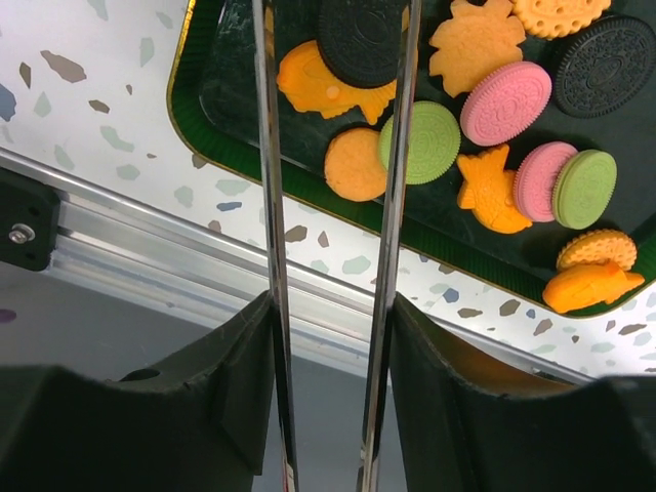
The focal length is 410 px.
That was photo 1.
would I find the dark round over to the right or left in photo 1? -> Right.
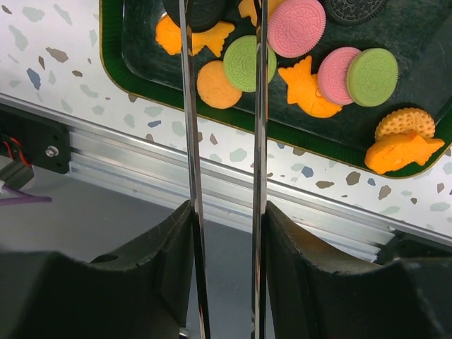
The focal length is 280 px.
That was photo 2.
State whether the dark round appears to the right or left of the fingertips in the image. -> Right.
